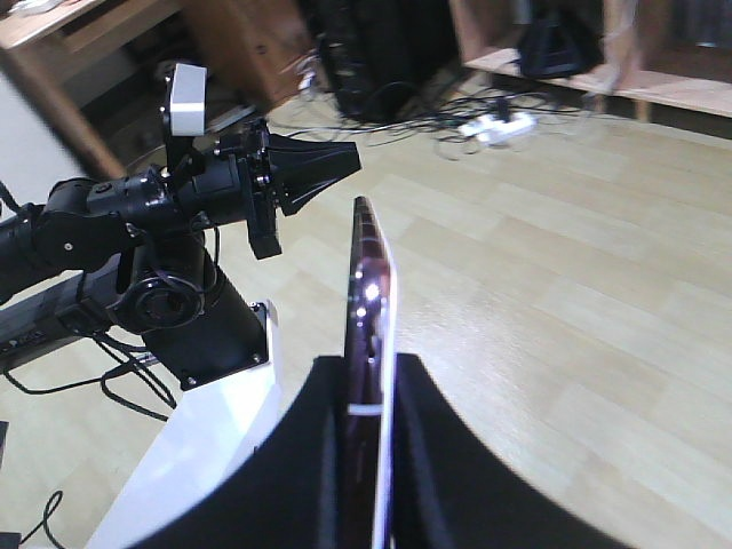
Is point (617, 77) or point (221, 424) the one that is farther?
point (617, 77)

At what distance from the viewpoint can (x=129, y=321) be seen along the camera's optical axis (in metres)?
0.431

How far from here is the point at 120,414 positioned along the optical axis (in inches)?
63.68

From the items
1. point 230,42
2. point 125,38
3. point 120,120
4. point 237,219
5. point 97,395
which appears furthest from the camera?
point 120,120

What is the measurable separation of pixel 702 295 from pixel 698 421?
1.064 ft

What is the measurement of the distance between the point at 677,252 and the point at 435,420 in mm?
1540

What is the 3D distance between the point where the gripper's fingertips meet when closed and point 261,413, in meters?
0.374

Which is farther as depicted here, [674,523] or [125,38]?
[125,38]

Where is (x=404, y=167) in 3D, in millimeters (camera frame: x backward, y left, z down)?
(-2004, -137, -315)

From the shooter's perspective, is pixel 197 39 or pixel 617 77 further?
pixel 197 39

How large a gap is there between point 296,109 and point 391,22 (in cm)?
65.3

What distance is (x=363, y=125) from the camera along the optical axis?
227.8 centimetres

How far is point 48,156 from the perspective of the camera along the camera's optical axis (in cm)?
227.3

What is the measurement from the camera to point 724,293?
1.308 meters

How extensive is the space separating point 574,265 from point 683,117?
674 mm

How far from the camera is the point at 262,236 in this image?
1.343 ft

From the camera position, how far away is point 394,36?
2.079 meters

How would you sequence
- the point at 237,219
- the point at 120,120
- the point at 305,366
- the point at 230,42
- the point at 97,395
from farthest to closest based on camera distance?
the point at 120,120, the point at 230,42, the point at 97,395, the point at 305,366, the point at 237,219

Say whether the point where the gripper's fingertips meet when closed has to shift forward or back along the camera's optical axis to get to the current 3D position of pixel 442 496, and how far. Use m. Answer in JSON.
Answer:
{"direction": "back", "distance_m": 0.052}

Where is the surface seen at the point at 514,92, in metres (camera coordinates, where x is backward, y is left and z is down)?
(-2.112, -0.552, -0.612)

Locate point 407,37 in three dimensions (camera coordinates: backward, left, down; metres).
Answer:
(-2.144, -0.159, -0.828)

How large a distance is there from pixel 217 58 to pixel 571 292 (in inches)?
79.58

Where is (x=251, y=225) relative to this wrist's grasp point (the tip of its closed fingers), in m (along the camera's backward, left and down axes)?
(-0.291, 0.083, -0.052)

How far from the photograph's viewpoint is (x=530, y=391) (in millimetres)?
1283

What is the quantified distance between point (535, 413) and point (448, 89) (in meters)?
1.429

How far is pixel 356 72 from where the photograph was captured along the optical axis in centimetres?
210.3

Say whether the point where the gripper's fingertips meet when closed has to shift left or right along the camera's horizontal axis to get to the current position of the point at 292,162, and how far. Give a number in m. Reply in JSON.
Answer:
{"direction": "left", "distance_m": 0.057}
